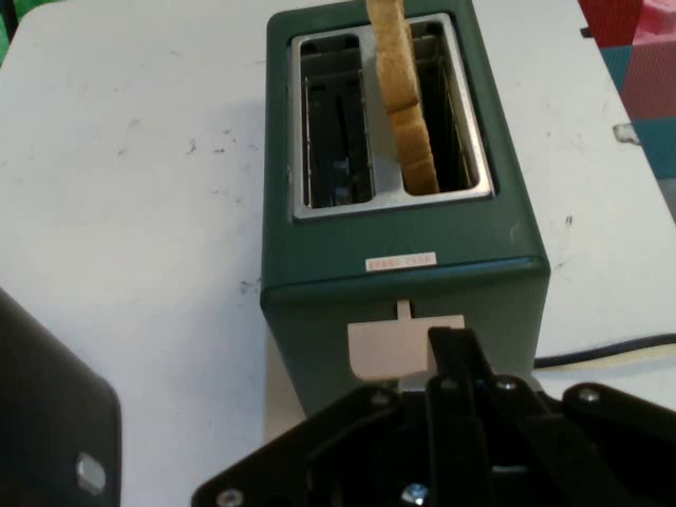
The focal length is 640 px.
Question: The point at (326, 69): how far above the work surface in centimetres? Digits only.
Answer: 14.3

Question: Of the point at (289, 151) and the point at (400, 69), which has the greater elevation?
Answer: point at (400, 69)

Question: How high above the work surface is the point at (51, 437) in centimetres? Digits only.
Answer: 8.9

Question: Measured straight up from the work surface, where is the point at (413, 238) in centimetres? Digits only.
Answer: 16.4

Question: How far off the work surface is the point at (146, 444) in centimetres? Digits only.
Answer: 0.0

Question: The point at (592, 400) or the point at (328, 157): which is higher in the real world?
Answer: point at (592, 400)

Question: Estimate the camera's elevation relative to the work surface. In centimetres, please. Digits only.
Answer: 39.7

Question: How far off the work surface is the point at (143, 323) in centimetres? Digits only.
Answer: 0.0

